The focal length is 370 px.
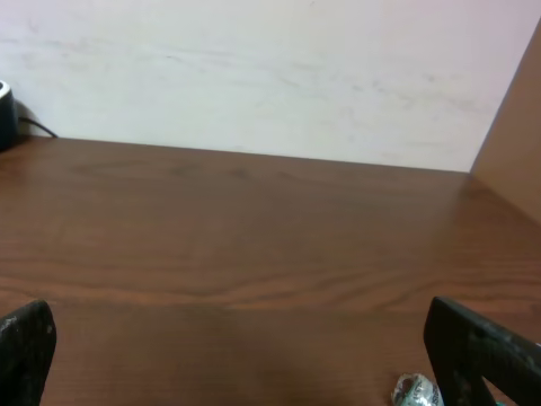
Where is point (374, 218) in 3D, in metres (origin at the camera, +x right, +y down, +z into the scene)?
(0.138, 0.020, 0.505)

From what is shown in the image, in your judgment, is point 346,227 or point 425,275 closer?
point 425,275

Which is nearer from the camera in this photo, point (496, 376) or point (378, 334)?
point (496, 376)

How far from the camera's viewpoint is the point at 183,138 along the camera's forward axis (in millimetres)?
583

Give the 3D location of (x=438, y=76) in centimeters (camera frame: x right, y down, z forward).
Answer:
(28.1, -21.3, 64.0)

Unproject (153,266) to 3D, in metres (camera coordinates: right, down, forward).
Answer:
(-0.112, 0.061, 0.340)

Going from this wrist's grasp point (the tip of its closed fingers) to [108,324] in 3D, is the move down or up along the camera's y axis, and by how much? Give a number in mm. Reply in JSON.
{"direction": "down", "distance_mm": 61}

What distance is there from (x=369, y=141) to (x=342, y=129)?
6.1 centimetres

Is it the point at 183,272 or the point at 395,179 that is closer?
the point at 183,272

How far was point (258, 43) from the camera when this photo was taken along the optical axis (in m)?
0.545

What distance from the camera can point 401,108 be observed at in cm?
65.9

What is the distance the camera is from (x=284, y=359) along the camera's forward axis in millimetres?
284

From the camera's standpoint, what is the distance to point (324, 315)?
33.2 centimetres

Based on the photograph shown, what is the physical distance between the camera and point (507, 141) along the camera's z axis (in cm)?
69.6

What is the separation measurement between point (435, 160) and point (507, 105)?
6.00 inches

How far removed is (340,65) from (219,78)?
0.197 m

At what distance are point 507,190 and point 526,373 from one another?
0.722m

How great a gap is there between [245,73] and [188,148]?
0.487 feet

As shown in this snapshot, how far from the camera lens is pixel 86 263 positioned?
325mm

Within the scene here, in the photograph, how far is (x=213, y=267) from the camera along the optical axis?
356 mm

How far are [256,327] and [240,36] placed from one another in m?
0.418

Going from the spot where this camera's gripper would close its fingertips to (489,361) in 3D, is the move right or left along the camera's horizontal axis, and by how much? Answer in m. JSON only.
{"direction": "right", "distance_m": 0.053}

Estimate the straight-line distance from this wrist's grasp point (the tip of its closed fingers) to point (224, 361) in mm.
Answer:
197

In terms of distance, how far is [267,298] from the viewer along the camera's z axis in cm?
33.6

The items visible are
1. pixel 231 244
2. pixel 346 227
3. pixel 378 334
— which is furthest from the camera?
pixel 346 227

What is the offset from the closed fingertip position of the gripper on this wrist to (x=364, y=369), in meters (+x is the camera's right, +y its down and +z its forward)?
(0.082, 0.094, 0.196)

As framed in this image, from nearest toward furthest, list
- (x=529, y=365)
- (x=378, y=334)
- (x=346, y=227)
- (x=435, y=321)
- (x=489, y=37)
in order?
1. (x=529, y=365)
2. (x=435, y=321)
3. (x=378, y=334)
4. (x=346, y=227)
5. (x=489, y=37)
